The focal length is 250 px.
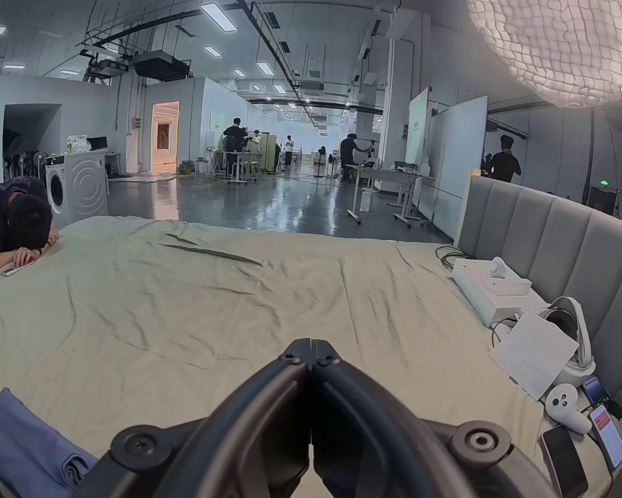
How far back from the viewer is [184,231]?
94.5 cm

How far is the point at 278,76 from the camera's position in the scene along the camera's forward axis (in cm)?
633.0

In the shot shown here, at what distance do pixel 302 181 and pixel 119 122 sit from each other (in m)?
5.865

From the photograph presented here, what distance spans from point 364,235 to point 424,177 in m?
1.456

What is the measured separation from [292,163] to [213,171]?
2.201 meters

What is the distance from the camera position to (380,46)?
201.85 inches

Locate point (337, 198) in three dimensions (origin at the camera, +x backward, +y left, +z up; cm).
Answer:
(-463.1, -51.5, 95.4)

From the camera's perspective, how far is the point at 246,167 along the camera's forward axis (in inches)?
233.23

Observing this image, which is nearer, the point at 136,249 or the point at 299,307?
the point at 299,307

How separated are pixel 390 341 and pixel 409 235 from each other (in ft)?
8.890

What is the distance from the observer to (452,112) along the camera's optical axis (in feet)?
9.152

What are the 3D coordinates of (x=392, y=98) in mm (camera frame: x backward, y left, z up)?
(-5102, -2002, 3649)

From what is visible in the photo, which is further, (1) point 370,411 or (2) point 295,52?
(2) point 295,52

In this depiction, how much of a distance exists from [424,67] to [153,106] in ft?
25.867

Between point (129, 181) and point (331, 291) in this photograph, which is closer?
point (331, 291)

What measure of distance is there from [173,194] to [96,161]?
2195mm

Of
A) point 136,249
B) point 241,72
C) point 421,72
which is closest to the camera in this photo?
point 136,249

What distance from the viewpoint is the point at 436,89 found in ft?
16.845

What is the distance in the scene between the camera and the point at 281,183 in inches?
224.51

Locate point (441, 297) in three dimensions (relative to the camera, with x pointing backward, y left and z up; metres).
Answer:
(-0.643, -0.374, -0.142)

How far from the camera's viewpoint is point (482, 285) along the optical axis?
1.917 ft

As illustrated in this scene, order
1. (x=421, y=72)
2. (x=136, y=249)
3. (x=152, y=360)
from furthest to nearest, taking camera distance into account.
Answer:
(x=421, y=72), (x=136, y=249), (x=152, y=360)

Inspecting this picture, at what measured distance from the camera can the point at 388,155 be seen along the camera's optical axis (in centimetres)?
552.7
